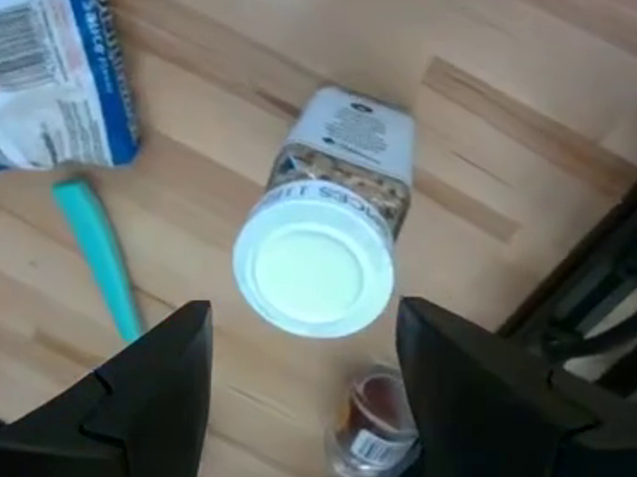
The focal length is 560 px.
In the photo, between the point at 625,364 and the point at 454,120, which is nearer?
the point at 454,120

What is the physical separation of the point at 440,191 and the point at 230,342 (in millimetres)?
146

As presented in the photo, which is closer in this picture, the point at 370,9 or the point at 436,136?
the point at 370,9

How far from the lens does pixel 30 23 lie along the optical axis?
19.5 cm

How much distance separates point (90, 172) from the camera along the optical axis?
275 mm

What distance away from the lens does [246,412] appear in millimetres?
342

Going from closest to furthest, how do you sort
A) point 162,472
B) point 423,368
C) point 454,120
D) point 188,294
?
point 162,472
point 423,368
point 454,120
point 188,294

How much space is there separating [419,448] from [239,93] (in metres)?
0.195

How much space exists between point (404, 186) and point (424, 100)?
2.98 inches

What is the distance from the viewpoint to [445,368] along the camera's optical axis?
0.314 feet

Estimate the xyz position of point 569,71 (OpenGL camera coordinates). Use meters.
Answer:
(0.093, 0.063, -0.217)

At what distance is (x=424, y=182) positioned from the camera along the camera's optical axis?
249mm

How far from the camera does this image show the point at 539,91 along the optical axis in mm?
222

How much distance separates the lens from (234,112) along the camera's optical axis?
0.809 ft

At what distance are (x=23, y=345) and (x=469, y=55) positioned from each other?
31.5cm

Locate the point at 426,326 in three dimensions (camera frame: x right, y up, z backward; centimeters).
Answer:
(1.9, -1.6, -10.5)

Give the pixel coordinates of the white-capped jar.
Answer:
(328, 217)

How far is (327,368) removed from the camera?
312mm
